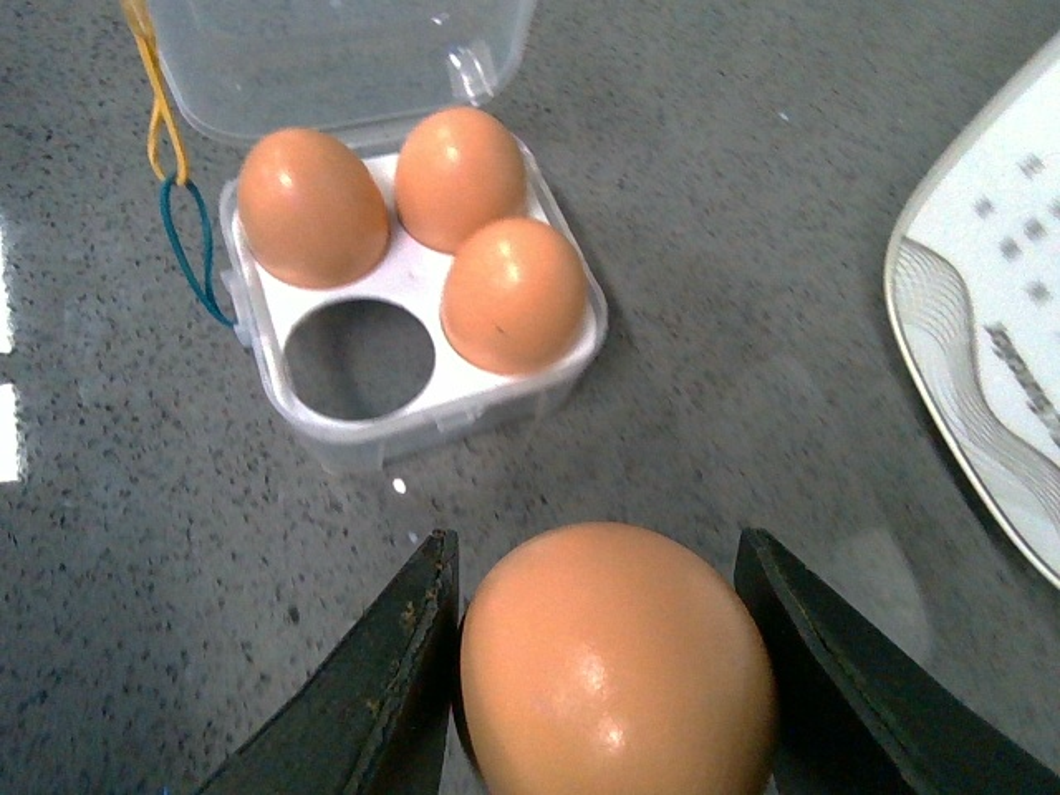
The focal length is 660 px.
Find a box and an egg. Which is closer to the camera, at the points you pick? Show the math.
Box: pixel (433, 416), depth ≈ 17.9 cm
Egg: pixel (613, 664), depth ≈ 7.3 cm
Comparison: 7.3 < 17.9
Closer: egg
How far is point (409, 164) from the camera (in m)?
0.193
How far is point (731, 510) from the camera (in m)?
0.216
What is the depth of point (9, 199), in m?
0.226
